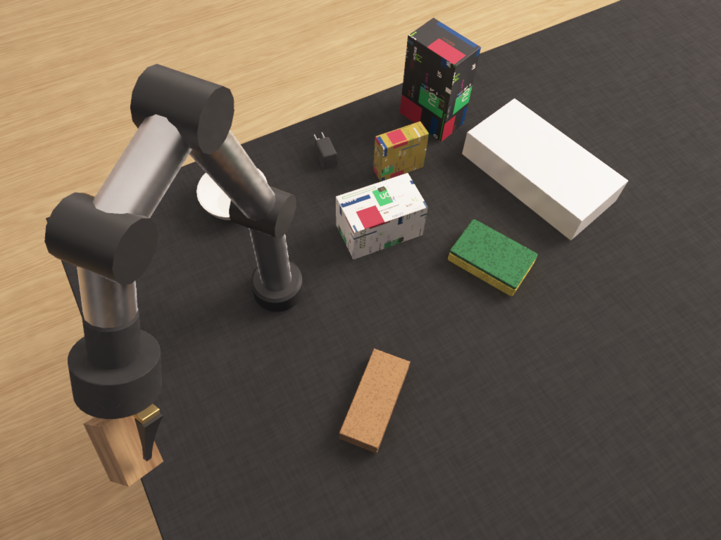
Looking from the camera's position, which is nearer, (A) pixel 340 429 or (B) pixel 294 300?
(A) pixel 340 429

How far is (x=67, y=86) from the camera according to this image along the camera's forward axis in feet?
7.69

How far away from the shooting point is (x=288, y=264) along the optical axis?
2.692ft

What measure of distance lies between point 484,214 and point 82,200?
2.099 feet

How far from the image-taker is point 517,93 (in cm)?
110.1

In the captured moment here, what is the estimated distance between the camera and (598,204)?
916 millimetres

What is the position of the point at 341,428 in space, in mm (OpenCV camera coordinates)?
(-23, 193, 768)

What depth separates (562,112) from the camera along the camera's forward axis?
1.08m

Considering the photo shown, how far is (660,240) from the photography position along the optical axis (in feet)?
3.12

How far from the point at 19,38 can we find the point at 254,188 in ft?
7.76

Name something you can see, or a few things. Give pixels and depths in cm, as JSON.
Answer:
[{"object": "plug", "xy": [326, 152], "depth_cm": 97.9}]

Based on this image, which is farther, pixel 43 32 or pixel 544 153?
pixel 43 32

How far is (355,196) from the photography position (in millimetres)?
890

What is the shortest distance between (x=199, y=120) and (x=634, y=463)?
65.5cm

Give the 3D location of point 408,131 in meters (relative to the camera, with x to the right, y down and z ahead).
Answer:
(0.071, -0.208, 0.946)

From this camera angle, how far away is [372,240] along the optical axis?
897mm

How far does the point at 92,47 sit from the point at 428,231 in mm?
2055

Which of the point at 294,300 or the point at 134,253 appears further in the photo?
the point at 294,300
